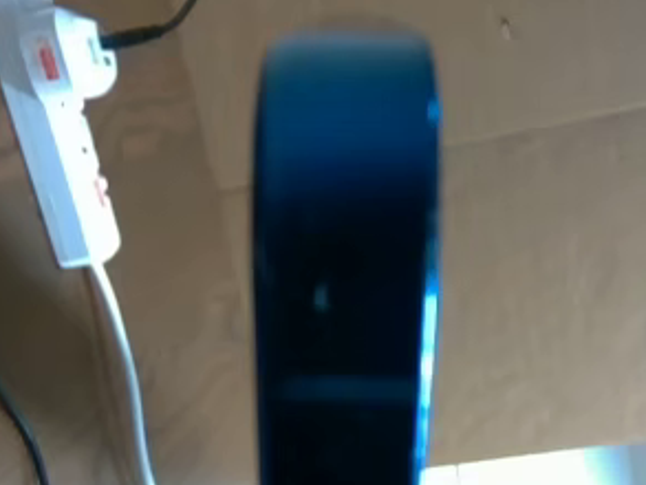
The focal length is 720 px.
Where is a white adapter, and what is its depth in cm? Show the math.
Location: (56, 65)
Edge pixels: (12, 114), (112, 82)
Size in the image = √((112 − 12)² + (114 − 82)²) = 105 px
True size ≈ 6.3 cm
Depth = focal length × true size ÷ size in the image = 720 × 6.3 ÷ 105 = 43.2 cm
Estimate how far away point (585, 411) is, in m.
0.907
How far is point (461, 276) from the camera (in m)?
0.870
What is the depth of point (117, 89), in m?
0.613
